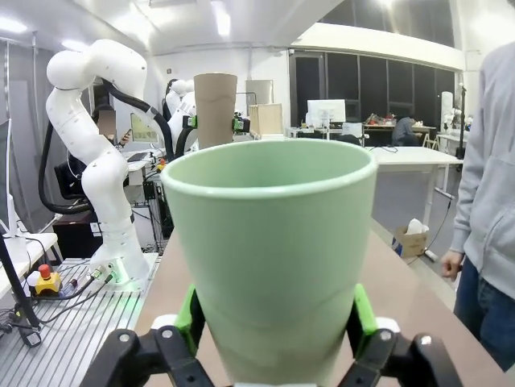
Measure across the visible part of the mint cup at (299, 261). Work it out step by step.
Actual size ~ 5.6 cm
Edge pixels: (186, 260), (362, 263)
Size in pixels = sqrt((362 - 186)**2 + (263 - 260)**2) = 176 px
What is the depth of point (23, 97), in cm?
295.0
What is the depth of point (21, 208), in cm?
302.3
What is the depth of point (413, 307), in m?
0.484
